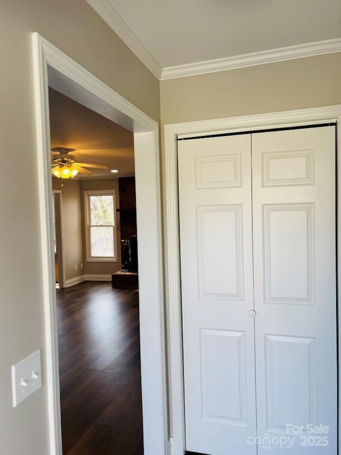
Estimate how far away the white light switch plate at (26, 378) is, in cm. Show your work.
Opposite edges: (39, 349), (13, 407)
Actual span ≈ 18.3 cm
Span in pixels = √((39 − 13)² + (407 − 349)²) = 64 px
Focal length ≈ 320 px
Distance = focal length × actual span ÷ span in pixels = 320 × 18.3 ÷ 64 = 91.5 cm
